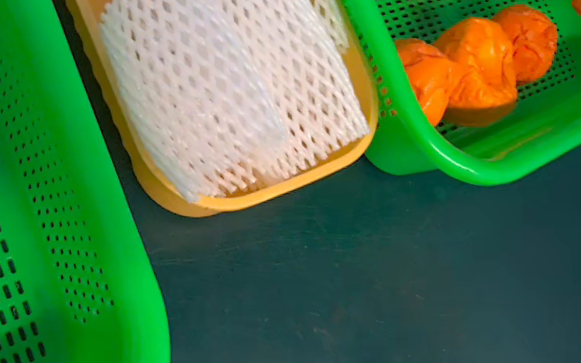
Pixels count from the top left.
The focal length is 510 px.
- lens-to-pixel (432,208) distance (millimeters): 414
- dist pixel (227,251) to pixel (442,187) (millimeters): 193
- less depth (pixel (319,203) vs pixel (11,203)): pixel (11,203)
- camera depth of pixel (227,251) (millimeters): 329
